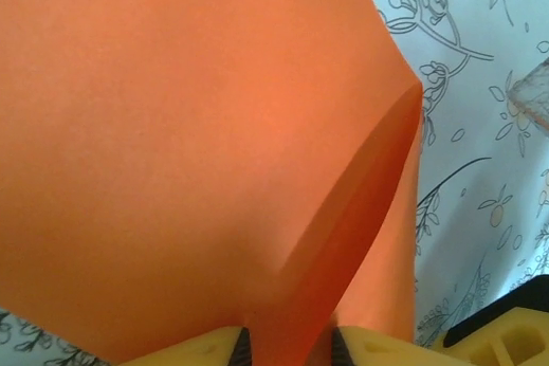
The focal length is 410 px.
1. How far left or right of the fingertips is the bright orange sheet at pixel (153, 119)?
2.6 cm to the left
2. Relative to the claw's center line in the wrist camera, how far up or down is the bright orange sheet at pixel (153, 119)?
5.1 cm up
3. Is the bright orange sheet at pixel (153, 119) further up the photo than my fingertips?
yes
